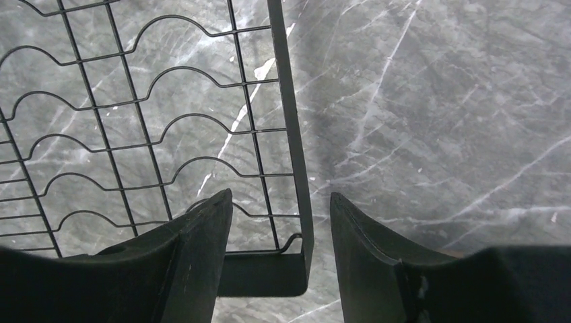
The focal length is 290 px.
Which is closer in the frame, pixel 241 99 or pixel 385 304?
pixel 385 304

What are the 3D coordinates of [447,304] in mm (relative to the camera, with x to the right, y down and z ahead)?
(23, 21, 43)

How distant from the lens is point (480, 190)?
23.5cm

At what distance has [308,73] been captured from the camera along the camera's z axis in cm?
22.6

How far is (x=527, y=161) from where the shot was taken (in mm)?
224

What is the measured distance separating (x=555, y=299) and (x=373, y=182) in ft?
0.719

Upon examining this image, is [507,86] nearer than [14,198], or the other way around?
[507,86]

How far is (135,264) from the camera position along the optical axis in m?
0.059

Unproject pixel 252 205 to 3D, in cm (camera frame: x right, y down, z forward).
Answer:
(-3.4, 4.1, 26.6)

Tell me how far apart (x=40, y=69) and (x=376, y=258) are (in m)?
0.321

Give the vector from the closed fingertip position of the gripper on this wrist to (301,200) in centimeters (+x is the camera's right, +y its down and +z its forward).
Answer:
(1.5, 1.5, 9.5)

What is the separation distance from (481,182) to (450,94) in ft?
0.249

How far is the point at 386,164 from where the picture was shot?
0.239m

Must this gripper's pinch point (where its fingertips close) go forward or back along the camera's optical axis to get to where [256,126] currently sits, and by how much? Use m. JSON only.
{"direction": "forward", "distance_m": 0.095}

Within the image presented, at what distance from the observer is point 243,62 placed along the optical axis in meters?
0.230

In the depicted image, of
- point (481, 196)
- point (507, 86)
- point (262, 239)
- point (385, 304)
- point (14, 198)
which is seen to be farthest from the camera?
point (14, 198)

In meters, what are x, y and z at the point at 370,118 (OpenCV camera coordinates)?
(0.063, -0.033, 0.230)

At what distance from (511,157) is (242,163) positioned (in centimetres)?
21.5

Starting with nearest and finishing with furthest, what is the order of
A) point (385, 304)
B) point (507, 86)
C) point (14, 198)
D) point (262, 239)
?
1. point (385, 304)
2. point (507, 86)
3. point (262, 239)
4. point (14, 198)

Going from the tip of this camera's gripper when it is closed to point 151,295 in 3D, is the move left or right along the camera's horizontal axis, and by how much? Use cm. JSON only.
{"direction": "left", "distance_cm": 2.6}

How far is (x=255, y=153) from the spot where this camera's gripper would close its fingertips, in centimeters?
10.7

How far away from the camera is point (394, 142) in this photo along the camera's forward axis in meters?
0.233

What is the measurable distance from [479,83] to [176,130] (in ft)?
0.800

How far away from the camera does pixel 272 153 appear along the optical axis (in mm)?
249

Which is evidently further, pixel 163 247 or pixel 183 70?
pixel 183 70

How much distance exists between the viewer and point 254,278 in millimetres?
229

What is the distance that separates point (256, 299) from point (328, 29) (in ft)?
0.850
